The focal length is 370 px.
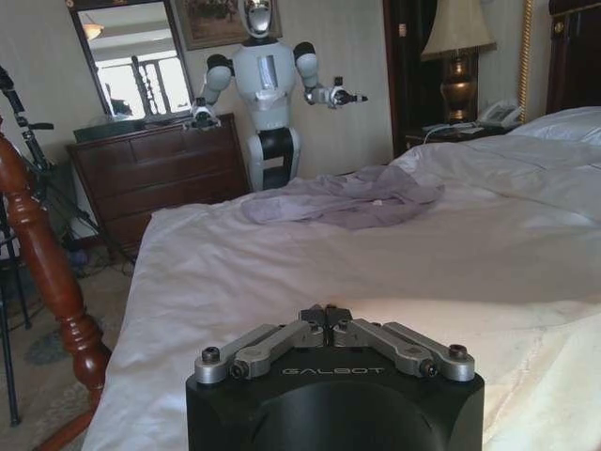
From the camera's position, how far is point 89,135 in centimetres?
249.9

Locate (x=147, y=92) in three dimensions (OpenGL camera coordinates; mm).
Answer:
(-1220, 1088, -2895)

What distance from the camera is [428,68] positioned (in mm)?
3291

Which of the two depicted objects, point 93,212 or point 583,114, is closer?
point 583,114

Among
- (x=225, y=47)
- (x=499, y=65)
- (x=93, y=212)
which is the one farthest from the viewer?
(x=225, y=47)

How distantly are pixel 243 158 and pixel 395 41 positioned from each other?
176.6 cm

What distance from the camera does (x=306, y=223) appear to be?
110.1cm

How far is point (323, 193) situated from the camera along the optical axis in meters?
1.21

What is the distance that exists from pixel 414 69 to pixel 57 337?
343.0 centimetres

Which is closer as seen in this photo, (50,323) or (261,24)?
(261,24)

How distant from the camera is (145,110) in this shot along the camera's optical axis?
2.93m

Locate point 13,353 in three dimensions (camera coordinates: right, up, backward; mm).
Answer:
(-1445, -616, -1831)

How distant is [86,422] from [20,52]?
2.67 metres

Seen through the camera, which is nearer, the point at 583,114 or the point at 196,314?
the point at 196,314

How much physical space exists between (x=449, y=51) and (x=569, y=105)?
0.71 metres

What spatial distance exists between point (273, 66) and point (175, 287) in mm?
1194

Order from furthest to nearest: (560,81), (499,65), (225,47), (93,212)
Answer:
(225,47) > (93,212) > (499,65) > (560,81)

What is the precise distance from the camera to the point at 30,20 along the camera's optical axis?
8.363 feet

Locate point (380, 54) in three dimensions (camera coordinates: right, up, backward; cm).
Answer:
(72.6, 164.3, -342.3)

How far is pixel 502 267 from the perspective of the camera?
0.71 m

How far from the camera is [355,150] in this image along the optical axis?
3.64 m

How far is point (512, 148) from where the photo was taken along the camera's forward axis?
1.34 meters

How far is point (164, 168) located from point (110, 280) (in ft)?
2.90
